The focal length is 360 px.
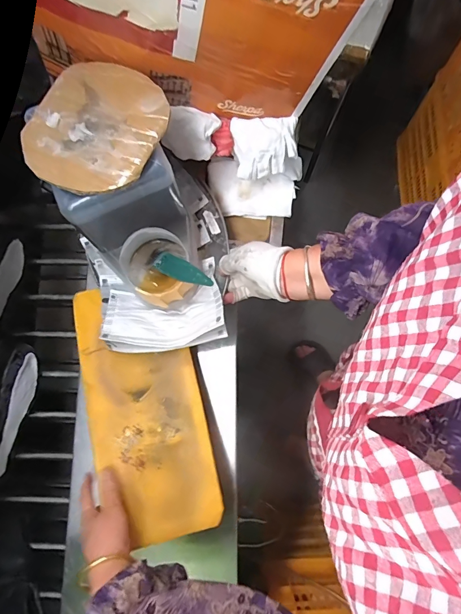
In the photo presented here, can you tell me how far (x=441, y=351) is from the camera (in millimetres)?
207

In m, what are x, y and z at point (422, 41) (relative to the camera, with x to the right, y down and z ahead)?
(0.638, -0.882, 1.193)

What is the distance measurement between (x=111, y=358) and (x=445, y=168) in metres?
1.042

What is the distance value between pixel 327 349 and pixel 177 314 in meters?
0.851

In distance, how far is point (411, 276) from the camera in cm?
24.7

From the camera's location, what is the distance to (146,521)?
43.9cm

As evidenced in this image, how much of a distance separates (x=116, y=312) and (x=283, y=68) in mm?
361

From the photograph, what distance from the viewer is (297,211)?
1519 millimetres

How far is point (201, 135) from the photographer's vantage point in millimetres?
473

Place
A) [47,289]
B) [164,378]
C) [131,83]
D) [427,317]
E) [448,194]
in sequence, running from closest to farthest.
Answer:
[427,317], [448,194], [131,83], [164,378], [47,289]

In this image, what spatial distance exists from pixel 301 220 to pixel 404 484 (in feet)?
4.745

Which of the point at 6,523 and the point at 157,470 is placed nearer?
the point at 157,470

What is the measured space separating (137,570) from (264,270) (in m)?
0.334

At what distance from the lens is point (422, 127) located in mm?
1186

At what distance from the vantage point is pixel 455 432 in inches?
8.10

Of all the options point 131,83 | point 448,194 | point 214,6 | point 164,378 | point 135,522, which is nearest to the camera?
point 448,194

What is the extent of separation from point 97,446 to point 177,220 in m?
0.324

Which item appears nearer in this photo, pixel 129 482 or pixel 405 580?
pixel 405 580

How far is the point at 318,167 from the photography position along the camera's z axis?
144.5 centimetres

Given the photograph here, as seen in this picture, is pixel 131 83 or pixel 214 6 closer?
pixel 214 6

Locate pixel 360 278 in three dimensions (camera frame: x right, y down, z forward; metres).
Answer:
(0.136, -0.030, 0.375)

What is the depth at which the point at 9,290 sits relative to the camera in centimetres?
57.7

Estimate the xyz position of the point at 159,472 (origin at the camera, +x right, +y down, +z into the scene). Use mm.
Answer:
(-93, 216, 469)
